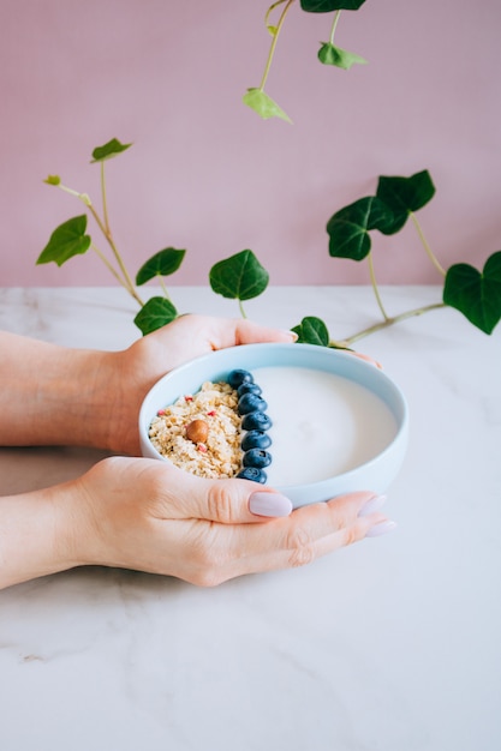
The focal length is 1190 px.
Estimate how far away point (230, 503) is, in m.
0.599
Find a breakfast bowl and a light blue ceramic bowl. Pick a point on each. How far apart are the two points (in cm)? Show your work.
Breakfast bowl: pixel (281, 420), depth ≈ 67.5 cm
Light blue ceramic bowl: pixel (293, 358), depth ≈ 72.5 cm
Difference in the image plane ≈ 3.7 cm
Depth difference = 72.5 − 67.5 = 5.0 cm
Straight-line distance = √(difference in the image plane² + depth difference²) = √(3.7² + 5.0²) = 6.2 cm
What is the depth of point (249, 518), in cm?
60.5
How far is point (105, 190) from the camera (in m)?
0.940
